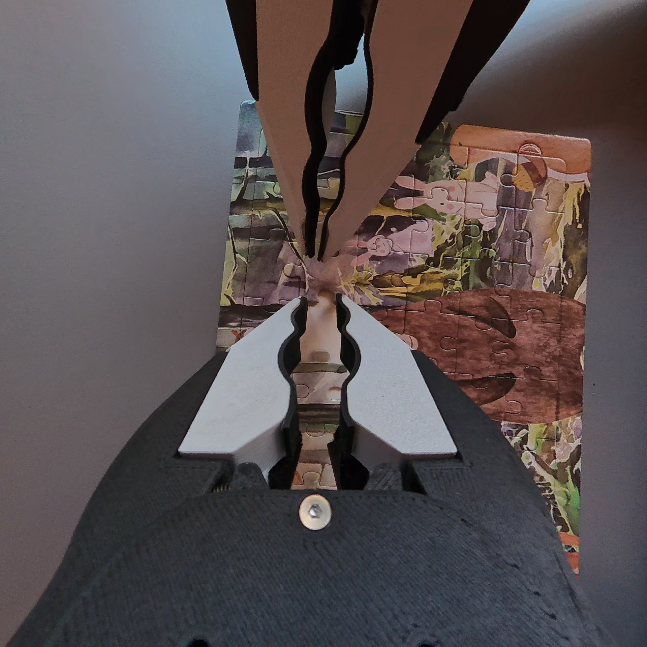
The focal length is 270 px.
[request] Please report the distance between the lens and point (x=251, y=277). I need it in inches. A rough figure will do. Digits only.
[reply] 6
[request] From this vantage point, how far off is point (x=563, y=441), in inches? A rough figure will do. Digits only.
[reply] 6
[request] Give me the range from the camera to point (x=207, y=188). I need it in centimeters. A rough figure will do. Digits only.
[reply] 16
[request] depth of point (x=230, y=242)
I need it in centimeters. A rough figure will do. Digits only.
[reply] 16
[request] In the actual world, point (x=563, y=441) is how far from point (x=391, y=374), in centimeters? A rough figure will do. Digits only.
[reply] 15
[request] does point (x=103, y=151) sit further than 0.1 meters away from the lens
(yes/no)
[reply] yes
